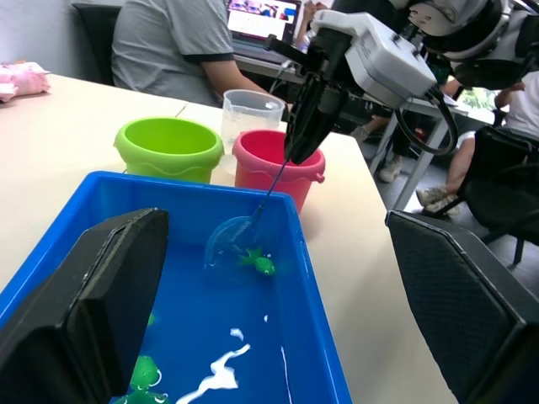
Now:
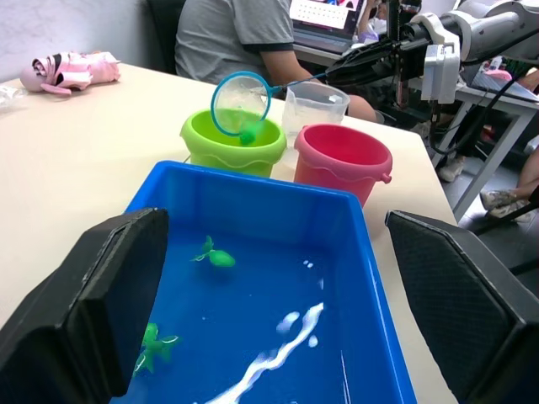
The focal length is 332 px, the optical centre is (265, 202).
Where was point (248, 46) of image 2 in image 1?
[189, 57]
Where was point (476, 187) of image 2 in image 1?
[411, 185]
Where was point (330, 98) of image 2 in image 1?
[266, 104]
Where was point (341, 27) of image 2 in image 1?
[280, 38]
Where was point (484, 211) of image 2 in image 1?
[421, 207]
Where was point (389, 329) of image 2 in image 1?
[320, 316]
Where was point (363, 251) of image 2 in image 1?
[297, 246]
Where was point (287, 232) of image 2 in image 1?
[228, 236]
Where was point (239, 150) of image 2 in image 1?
[175, 157]
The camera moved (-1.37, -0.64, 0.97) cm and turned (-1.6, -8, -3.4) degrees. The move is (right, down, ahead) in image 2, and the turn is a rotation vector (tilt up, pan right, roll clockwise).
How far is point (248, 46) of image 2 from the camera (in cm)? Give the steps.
In image 1: (189, 57)
Lens distortion: small
Corrected for the turn = (189, 57) rotated by (1.6, 8, 3.4) degrees = (245, 46)
Disparity in x = 245 - 248 = -3 px, too small to triangulate
Estimated depth ~ 90.9 cm
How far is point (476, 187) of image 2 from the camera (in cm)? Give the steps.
In image 1: (411, 185)
Lens distortion: small
Corrected for the turn = (411, 185) rotated by (1.6, 8, 3.4) degrees = (472, 185)
Disparity in x = 472 - 476 = -4 px, too small to triangulate
Estimated depth ~ 134.9 cm
